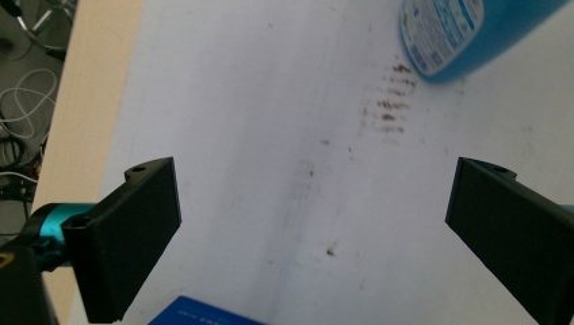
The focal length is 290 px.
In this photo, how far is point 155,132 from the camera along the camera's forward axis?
0.29m

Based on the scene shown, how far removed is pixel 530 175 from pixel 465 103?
0.08 meters

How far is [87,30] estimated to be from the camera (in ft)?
1.07

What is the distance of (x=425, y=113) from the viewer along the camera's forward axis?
10.31 inches

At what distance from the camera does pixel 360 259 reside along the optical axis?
27.1cm

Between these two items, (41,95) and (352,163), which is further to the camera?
(41,95)

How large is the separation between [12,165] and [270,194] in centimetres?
127.5

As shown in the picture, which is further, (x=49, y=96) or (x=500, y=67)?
(x=49, y=96)

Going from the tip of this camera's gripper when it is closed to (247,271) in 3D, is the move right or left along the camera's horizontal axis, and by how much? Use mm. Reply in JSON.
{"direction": "left", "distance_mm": 49}

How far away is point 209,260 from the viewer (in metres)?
0.29

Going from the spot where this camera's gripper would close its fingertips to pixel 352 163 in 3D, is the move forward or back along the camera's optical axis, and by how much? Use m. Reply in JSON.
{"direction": "forward", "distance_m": 0.157}

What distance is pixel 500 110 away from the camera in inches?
10.00

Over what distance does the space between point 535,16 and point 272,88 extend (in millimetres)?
191

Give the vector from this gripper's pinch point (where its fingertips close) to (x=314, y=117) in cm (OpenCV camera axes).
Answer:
(1.6, -5.0, 16.1)

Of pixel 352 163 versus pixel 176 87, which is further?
pixel 176 87

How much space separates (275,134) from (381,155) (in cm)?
9.9

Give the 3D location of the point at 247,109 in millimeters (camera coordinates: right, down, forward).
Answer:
(-39, -51, 283)

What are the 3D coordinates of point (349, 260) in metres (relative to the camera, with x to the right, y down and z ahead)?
(0.058, 0.091, 0.272)

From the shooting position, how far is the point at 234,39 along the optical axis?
28.3cm

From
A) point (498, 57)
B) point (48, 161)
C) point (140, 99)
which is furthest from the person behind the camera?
point (48, 161)

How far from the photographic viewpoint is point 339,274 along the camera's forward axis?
0.898ft

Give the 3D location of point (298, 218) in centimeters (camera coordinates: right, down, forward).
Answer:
(1.1, 5.3, 27.8)

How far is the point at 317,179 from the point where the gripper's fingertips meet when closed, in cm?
16.2

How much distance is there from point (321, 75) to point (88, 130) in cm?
26.2

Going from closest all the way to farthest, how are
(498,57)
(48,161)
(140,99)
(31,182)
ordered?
(498,57), (140,99), (48,161), (31,182)

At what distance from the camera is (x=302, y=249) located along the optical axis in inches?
10.93
